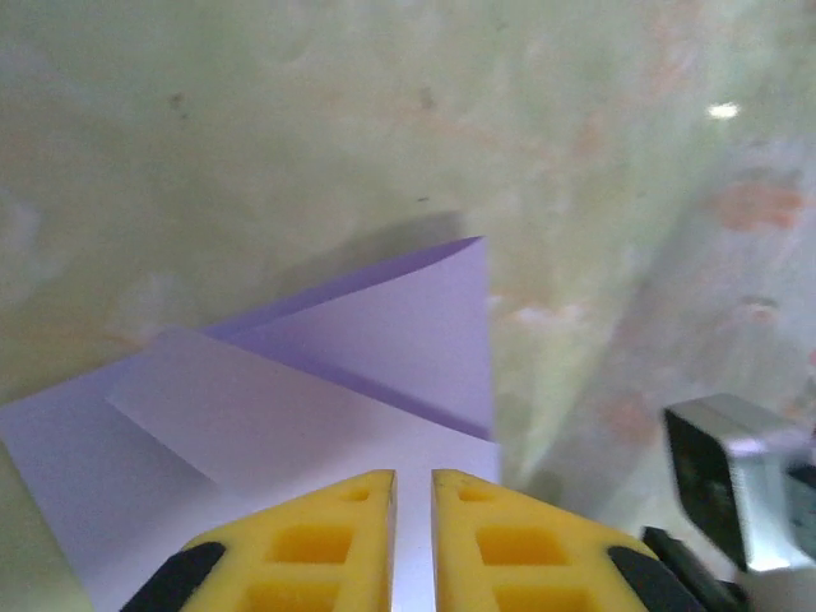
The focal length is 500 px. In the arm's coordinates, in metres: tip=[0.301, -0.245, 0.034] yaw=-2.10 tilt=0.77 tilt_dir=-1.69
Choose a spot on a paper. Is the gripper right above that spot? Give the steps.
Paper: pixel (384, 346)
Where the gripper would land: (351, 424)
Error right in the picture: about 0.011 m
Error up in the picture: about 0.015 m
Picture right, in the arm's axes = (cos(yaw), sin(yaw)) = (cos(-2.10), sin(-2.10)) = (-0.505, -0.863)
Picture up, in the arm's axes = (-sin(yaw), cos(yaw)) = (0.863, -0.505)
Move = error right * picture right + error up * picture up = 0.011 * (-0.505, -0.863) + 0.015 * (0.863, -0.505) = (0.007, -0.017) m
New position = tip + move = (0.301, -0.245) + (0.007, -0.017) = (0.308, -0.262) m
Length of the move = sqrt(0.007^2 + (-0.017)^2) = 0.018 m
Lined up (within 0.02 m)? 0.018 < 0.02, so yes
